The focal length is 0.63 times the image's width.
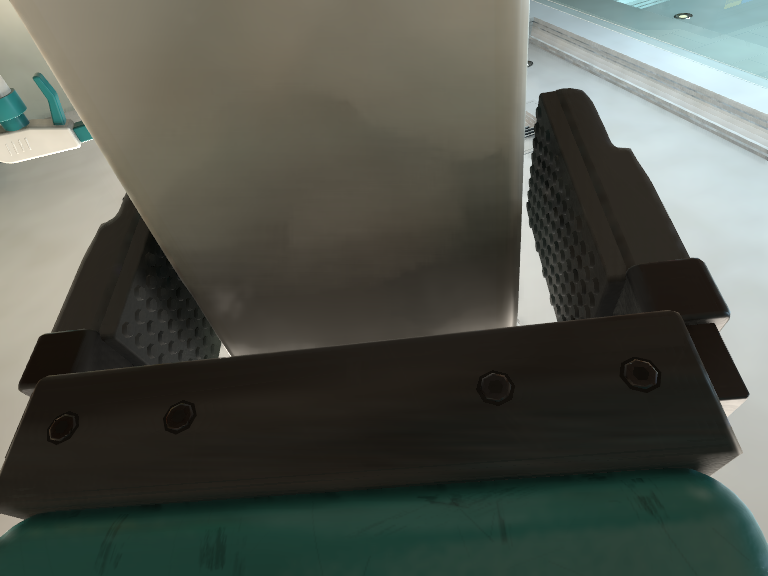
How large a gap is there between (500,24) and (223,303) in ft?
0.231

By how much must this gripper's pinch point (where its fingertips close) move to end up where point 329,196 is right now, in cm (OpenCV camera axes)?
(-0.4, 1.2, -4.7)

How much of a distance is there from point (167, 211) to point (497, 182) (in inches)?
2.21

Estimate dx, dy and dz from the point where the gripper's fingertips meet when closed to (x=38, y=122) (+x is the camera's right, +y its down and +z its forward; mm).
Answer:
(-329, -132, 345)

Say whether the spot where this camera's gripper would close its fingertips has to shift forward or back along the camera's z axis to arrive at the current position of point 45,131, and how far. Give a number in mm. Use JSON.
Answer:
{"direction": "forward", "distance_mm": 341}

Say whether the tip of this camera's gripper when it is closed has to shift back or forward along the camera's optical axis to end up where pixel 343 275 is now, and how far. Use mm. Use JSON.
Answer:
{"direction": "back", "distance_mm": 34}

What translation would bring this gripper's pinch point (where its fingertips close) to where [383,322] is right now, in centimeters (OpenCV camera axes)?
(0.5, 3.5, -2.4)

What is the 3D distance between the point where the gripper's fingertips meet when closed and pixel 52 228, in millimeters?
3840

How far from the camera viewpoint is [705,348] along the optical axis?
6.9cm

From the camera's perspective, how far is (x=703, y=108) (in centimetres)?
318.7

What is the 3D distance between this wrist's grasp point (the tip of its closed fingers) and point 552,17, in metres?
5.298

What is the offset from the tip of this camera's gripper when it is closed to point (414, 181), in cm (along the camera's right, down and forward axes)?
(1.0, 1.0, -4.8)

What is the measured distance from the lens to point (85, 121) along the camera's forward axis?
0.073 m

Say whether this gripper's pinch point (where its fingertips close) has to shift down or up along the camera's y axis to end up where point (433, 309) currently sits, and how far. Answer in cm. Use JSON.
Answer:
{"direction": "down", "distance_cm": 3.2}

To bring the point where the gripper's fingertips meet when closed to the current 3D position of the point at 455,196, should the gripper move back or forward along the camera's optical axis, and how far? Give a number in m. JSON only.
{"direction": "back", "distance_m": 0.046}

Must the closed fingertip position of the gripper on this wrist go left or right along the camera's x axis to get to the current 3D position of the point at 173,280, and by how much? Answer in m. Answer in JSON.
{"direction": "left", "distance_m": 0.042}

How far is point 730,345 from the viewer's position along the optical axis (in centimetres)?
201.0

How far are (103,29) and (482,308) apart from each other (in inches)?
3.09

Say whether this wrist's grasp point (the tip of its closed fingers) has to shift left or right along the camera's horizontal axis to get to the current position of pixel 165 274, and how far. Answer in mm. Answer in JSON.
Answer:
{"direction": "left", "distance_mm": 42}

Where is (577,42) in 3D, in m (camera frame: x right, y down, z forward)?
(1.639, -2.080, 4.154)
